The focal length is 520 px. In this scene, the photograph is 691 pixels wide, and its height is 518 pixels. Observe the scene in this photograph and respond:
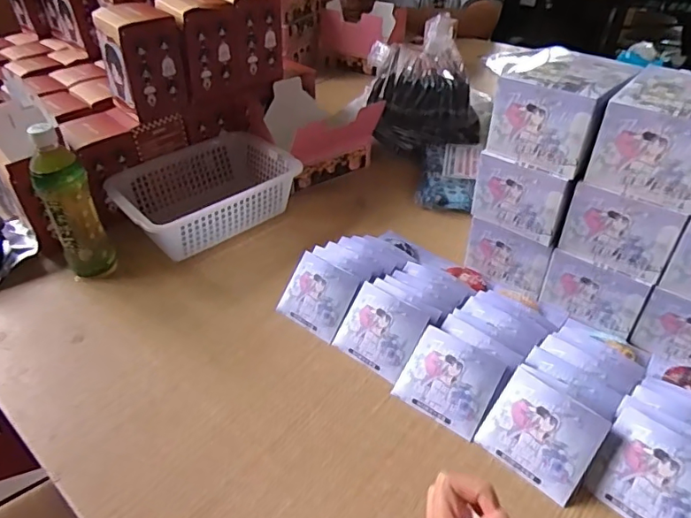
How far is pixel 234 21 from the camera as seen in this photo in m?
0.778

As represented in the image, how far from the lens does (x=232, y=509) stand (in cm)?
46.8

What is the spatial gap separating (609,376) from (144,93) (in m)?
0.693

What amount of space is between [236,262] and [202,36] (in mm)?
338

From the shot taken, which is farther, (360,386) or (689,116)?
(360,386)

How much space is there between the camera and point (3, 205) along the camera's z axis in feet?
2.550

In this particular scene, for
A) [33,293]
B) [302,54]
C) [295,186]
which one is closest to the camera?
[33,293]

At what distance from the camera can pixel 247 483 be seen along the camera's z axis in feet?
1.598

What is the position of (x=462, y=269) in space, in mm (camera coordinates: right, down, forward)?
(156, 14, 705)

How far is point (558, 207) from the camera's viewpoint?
58.3 cm

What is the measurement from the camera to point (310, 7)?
122.5 centimetres

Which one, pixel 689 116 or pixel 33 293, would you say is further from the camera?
pixel 33 293

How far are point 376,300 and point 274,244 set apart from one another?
237 mm

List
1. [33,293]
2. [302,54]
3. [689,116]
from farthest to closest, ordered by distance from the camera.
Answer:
[302,54] > [33,293] > [689,116]

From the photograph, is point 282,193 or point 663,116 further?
point 282,193

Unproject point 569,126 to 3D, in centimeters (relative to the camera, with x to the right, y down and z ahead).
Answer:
(22.5, -13.4, 53.9)

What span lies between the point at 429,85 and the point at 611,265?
429 millimetres

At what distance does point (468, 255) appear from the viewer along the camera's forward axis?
0.713 m

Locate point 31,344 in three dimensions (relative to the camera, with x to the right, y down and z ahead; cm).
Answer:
(-39.6, 10.8, 62.6)

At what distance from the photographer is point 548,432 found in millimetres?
486

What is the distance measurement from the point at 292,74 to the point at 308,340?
1.644ft

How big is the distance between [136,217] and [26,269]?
0.209m

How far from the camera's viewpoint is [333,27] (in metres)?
1.232
